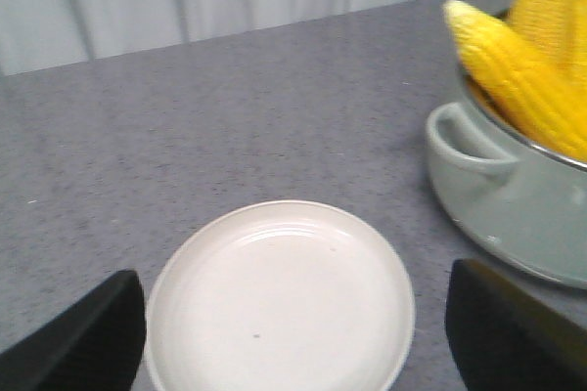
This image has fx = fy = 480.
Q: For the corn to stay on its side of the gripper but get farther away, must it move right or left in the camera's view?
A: right
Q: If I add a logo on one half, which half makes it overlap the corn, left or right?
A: right
